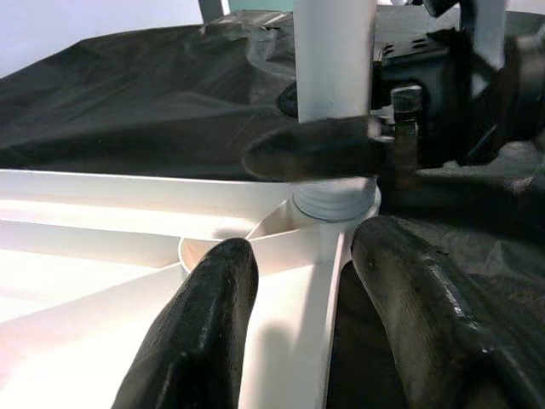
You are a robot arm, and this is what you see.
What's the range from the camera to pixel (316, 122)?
approximately 16.7 cm

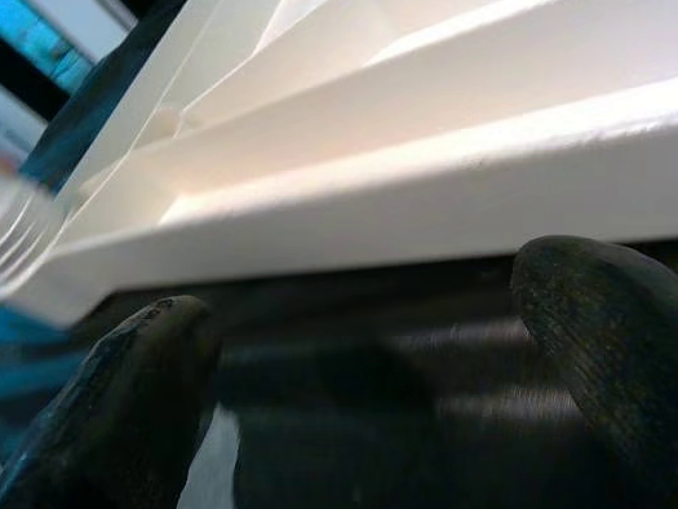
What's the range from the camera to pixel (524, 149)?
approximately 9.9 cm

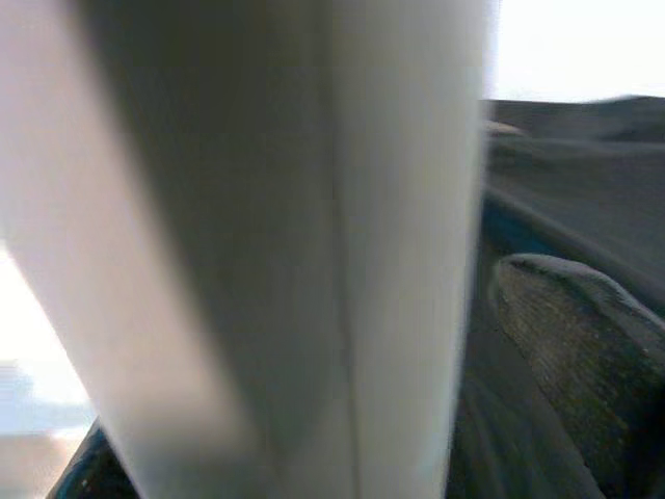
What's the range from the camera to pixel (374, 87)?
approximately 7.1 cm

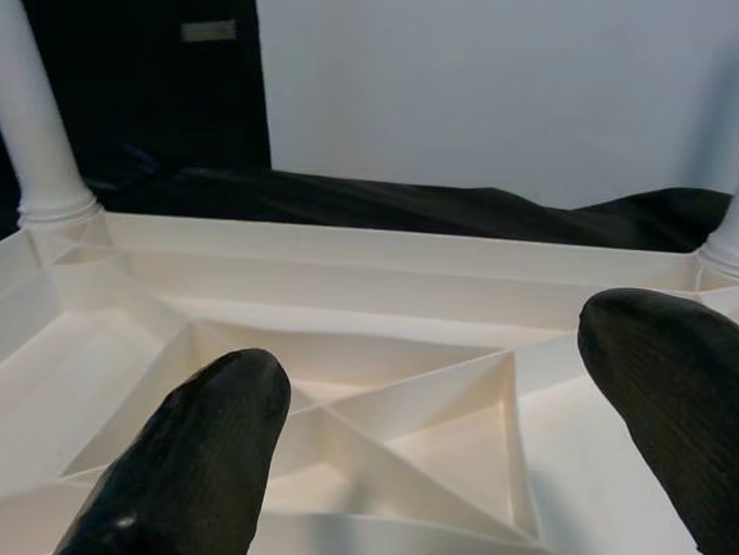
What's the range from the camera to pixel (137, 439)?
approximately 7.0 cm

